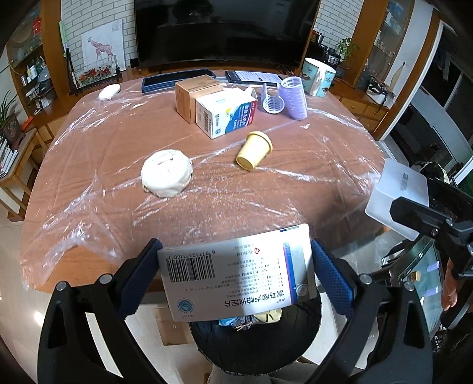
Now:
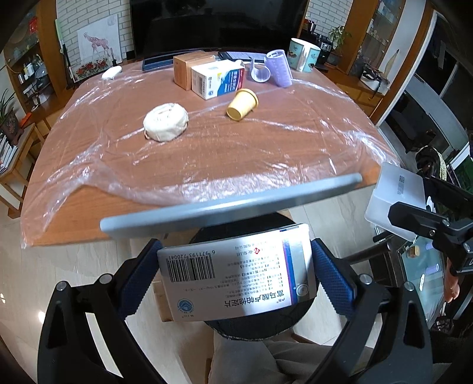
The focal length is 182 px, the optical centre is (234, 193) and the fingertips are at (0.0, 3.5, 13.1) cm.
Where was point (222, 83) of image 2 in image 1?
[231, 119]
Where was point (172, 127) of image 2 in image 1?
[173, 185]
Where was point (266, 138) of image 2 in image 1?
[279, 194]
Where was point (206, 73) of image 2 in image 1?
[213, 109]
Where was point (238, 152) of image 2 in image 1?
[249, 215]
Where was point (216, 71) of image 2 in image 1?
[224, 105]
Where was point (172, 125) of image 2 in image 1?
[173, 182]
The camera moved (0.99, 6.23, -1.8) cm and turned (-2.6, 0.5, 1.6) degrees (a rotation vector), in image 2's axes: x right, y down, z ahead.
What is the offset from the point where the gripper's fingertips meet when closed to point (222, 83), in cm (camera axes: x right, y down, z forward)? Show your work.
Match in image 1: (231, 119)
Lens distortion: too large to triangulate
Depth by eye ~ 25.1 cm
Right of the camera ~ -1.9 cm
Down from the camera ~ -17.4 cm
Offset = (right, down, depth) - fingertips = (-1.9, -17.4, 25.1) - (0.0, 3.5, 13.1) = (-1.9, -20.9, 12.0) cm
Between the fingers? no
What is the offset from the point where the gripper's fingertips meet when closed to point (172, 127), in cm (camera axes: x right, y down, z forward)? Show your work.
Match in image 1: (173, 185)
Lens distortion: too large to triangulate
Depth by eye ~ 19.4 cm
Right of the camera ~ -7.3 cm
Down from the camera ~ -7.7 cm
Offset = (right, down, depth) - fingertips = (-7.3, -7.7, 19.4) - (0.0, 3.5, 13.1) = (-7.3, -11.2, 6.3) cm
Between the fingers? no
